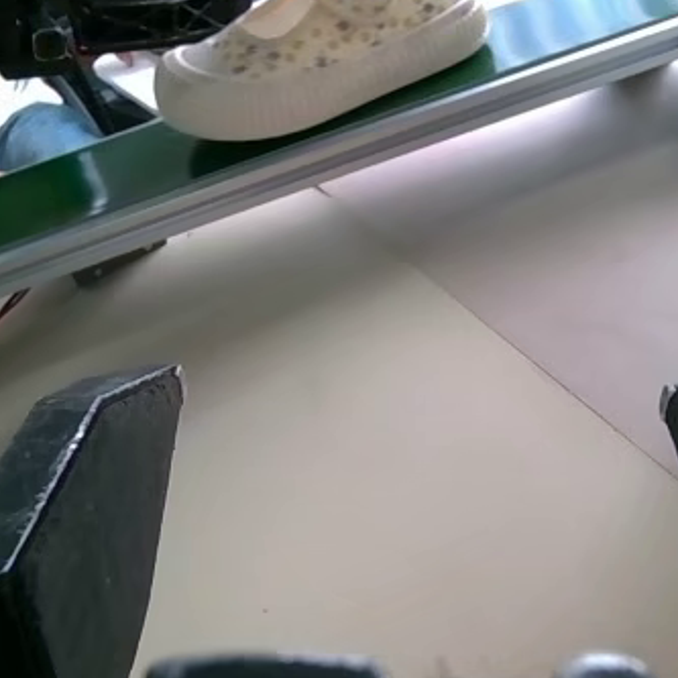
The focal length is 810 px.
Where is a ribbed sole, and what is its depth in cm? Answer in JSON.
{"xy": [208, 106], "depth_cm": 34.3}
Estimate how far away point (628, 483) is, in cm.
26.7
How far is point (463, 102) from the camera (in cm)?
36.0
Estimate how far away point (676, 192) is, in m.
0.38
